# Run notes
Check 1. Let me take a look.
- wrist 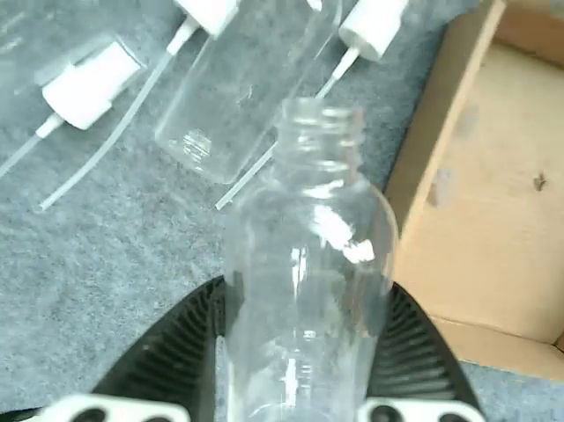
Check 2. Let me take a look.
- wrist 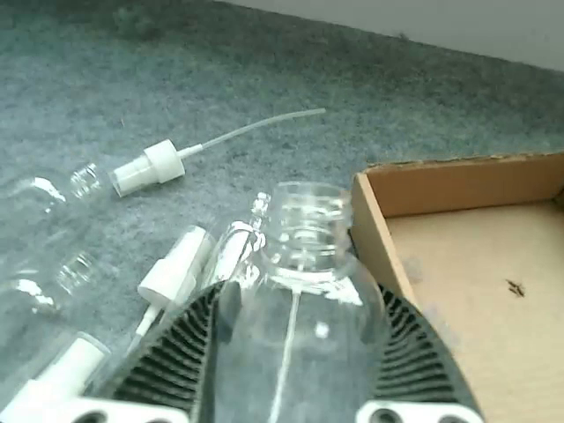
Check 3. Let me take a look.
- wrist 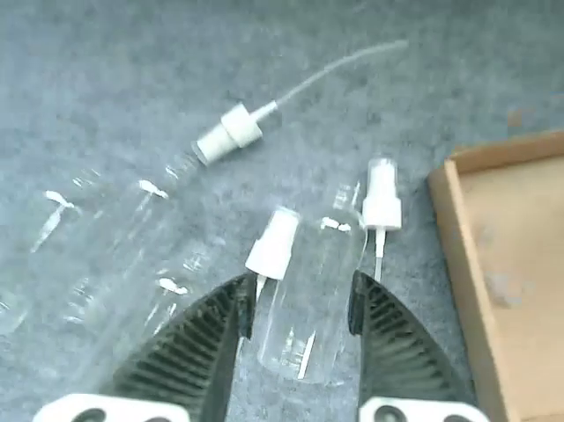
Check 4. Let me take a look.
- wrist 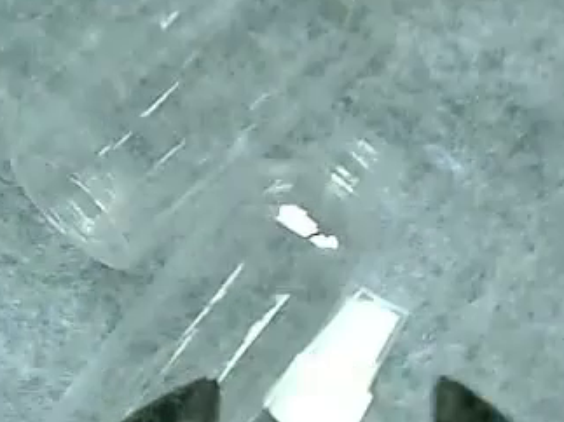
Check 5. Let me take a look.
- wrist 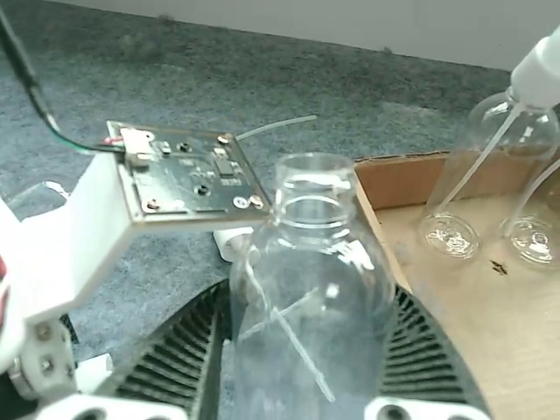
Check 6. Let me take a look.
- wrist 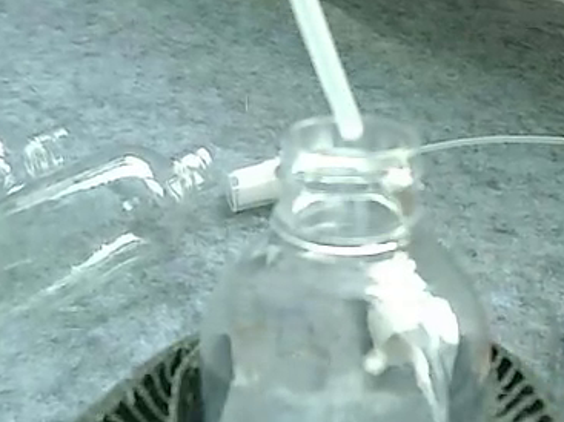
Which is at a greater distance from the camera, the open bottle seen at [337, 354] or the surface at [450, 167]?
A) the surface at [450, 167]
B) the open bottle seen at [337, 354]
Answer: A
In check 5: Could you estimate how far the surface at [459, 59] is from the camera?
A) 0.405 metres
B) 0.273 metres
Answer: A
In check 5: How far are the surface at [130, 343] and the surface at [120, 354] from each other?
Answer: 0.007 metres
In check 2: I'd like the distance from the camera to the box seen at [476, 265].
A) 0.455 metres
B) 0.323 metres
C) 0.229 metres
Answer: C
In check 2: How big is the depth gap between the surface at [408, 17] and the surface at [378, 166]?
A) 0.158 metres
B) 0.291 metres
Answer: A
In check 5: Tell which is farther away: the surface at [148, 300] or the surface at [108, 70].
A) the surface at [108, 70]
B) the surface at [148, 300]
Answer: A
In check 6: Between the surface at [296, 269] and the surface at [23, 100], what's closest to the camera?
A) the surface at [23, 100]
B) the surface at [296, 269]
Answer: B
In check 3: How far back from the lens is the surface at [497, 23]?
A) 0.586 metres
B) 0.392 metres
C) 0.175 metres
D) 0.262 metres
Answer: D
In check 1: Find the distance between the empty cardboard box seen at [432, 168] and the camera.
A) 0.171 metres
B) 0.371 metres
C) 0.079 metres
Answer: A
